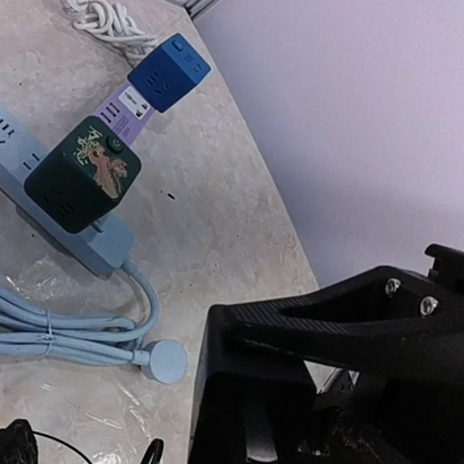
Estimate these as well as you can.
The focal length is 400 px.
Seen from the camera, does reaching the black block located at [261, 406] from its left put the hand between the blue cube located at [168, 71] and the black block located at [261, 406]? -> yes
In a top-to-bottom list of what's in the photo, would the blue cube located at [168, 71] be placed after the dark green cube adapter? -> no
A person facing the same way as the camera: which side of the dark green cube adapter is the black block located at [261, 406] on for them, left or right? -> right
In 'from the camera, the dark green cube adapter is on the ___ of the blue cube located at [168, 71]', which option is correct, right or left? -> left
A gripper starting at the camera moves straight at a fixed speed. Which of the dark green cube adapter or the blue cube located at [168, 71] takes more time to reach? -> the blue cube
